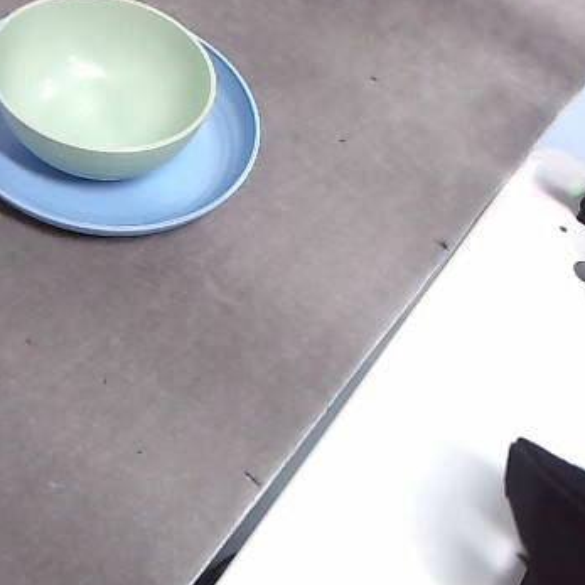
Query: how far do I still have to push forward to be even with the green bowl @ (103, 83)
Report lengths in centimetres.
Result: About 42.5cm
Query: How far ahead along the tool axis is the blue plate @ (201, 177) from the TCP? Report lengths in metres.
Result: About 0.378m
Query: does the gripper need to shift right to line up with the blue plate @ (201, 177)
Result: No
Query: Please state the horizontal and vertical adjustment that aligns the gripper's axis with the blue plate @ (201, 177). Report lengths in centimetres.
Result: Left by 1.7cm, down by 4.0cm
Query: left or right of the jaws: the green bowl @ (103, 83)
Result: Left
